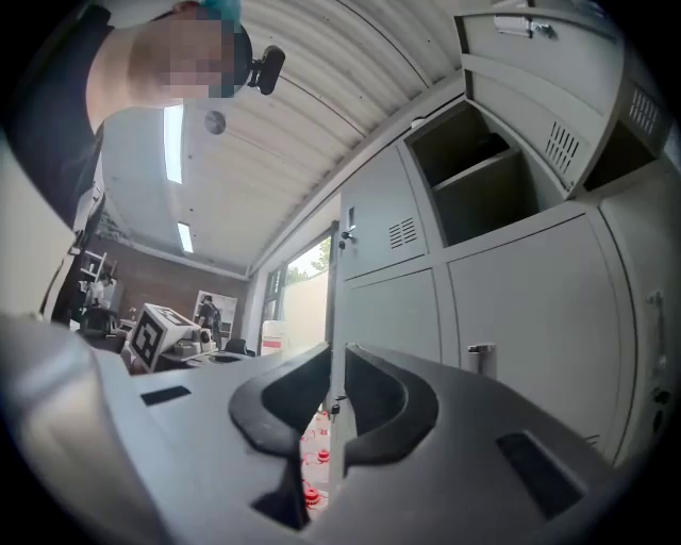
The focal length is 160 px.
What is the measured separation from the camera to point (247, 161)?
145.6cm

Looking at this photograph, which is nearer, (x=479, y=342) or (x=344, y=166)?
(x=479, y=342)

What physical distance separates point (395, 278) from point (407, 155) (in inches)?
14.75

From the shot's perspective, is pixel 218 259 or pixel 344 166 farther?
pixel 218 259

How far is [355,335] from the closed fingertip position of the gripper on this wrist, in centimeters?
31.0

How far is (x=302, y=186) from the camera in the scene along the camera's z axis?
1.86 m

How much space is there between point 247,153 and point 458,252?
6.683 ft

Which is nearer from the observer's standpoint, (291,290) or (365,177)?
(365,177)

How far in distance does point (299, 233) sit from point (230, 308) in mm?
3019

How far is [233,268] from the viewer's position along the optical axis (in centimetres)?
383.5

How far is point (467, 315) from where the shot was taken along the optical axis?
0.710 feet

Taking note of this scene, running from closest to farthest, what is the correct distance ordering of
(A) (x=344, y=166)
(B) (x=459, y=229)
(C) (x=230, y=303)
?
(B) (x=459, y=229), (A) (x=344, y=166), (C) (x=230, y=303)

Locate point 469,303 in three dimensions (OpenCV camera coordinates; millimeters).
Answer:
(211, 59, 218)

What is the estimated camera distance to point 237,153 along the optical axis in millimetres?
1349

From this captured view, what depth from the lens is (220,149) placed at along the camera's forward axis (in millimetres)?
1257

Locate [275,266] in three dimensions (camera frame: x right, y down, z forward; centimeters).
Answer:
(-148.5, -3.3, 350.7)

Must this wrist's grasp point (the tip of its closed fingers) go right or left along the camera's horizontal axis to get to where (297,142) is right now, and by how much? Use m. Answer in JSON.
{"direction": "left", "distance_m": 0.417}

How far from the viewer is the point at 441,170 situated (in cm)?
47.2

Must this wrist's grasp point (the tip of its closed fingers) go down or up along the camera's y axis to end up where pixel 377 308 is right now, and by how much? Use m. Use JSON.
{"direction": "down", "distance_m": 0.040}

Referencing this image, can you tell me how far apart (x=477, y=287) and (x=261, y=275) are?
4.05 meters

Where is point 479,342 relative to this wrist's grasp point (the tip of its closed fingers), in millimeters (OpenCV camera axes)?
(222, 62, 83)

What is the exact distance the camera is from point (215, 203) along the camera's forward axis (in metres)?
2.01

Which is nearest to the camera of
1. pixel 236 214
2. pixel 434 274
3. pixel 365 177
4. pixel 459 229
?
pixel 434 274

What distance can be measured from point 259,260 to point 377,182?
3.62 meters

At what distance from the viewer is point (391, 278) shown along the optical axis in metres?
0.36

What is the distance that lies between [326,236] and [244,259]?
277.8cm

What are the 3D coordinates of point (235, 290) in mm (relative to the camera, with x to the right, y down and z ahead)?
(-2779, 584, 3818)
